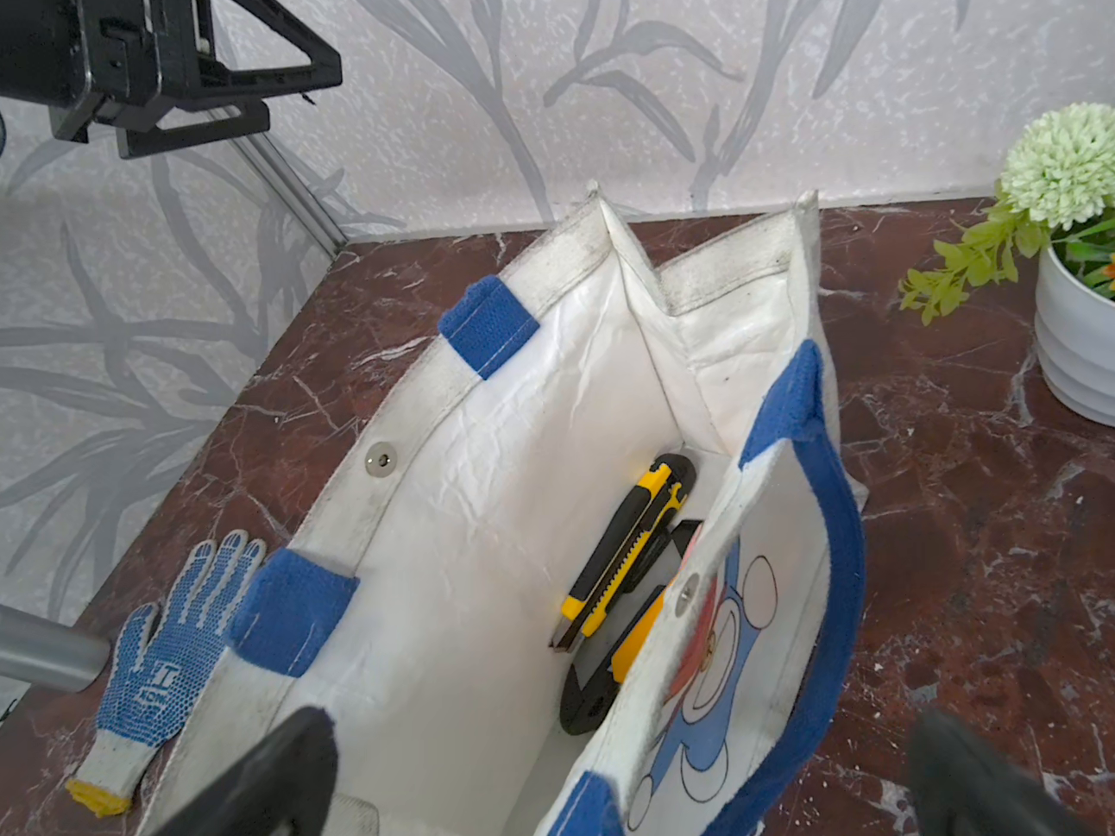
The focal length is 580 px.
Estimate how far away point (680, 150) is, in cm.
62.4
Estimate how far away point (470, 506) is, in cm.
30.4
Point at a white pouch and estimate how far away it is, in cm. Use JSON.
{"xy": [592, 363], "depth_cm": 32.9}
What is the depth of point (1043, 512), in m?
0.364
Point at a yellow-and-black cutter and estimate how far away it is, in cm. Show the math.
Pixel: (614, 568)
Opposite edges: (568, 648), (680, 454)
Size in pixels = sqrt((680 - 568)^2 + (648 - 454)^2) = 224 px
Real size: about 15.0 cm
Distance = focal length * real size / size in pixels = 580 * 15.0 / 224 = 38.8 cm
